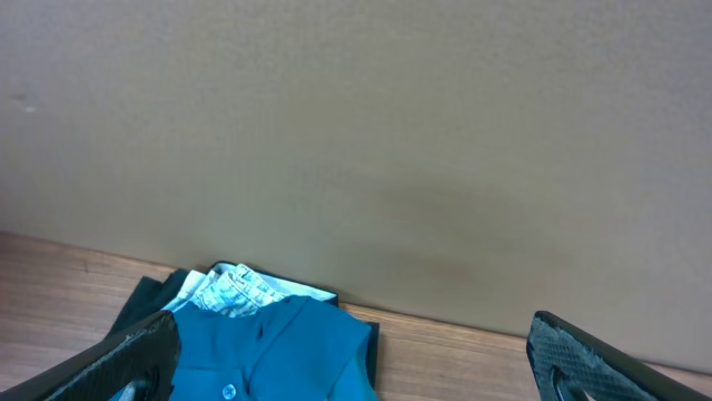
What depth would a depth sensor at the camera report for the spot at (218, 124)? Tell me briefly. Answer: I'd estimate 298 mm.
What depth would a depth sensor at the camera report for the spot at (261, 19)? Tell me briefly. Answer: I'd estimate 229 mm.
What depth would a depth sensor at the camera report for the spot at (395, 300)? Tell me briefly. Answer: I'd estimate 471 mm.
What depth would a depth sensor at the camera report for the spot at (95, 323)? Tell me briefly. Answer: I'd estimate 436 mm.
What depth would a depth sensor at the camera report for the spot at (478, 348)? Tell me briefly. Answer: I'd estimate 479 mm.
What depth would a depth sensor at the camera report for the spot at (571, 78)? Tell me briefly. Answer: I'd estimate 228 mm.
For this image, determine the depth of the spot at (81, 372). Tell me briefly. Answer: 63 mm.
